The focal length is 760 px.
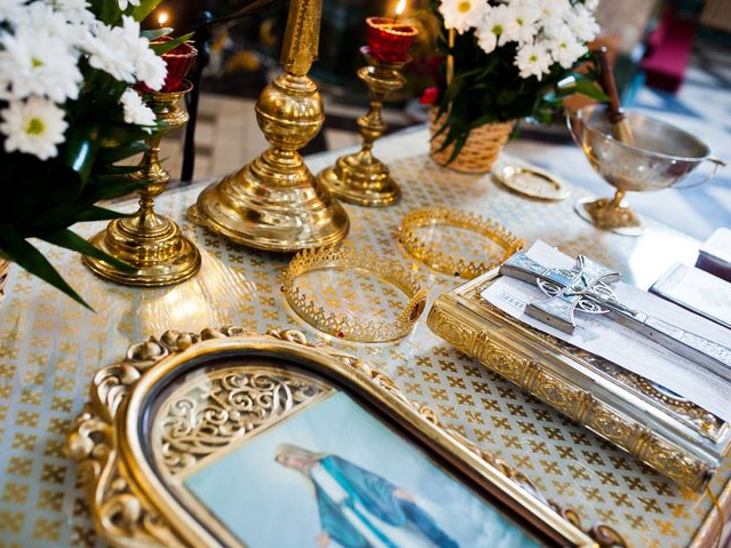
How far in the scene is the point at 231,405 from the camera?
0.74 meters

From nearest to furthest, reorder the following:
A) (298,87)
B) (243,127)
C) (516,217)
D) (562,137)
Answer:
(298,87)
(516,217)
(243,127)
(562,137)

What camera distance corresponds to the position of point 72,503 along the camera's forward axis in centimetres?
66

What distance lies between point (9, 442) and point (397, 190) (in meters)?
0.83

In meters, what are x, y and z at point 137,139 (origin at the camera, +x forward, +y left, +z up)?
(0.79, 0.24, 0.14)

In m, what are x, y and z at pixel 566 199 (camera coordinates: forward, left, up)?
(1.52, -0.40, 0.15)

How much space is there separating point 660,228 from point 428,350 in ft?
2.37

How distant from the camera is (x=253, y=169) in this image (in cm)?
113

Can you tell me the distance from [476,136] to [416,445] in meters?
0.85

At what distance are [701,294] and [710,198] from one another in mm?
2566

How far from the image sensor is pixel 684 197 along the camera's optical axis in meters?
3.38

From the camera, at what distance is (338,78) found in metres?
3.79

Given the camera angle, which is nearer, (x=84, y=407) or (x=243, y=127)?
(x=84, y=407)

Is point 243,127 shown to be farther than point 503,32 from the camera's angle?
Yes

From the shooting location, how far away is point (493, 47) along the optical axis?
1.22 m

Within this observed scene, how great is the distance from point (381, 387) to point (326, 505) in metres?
0.16

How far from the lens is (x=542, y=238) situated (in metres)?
1.34

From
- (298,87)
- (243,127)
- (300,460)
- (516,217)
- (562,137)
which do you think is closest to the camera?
(300,460)

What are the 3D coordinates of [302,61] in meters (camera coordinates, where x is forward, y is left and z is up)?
(1.09, 0.09, 0.31)

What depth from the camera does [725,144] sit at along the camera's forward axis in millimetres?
4251

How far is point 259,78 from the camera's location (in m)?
3.78

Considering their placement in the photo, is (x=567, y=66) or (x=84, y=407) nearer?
(x=84, y=407)

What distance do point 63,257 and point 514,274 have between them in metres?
0.59
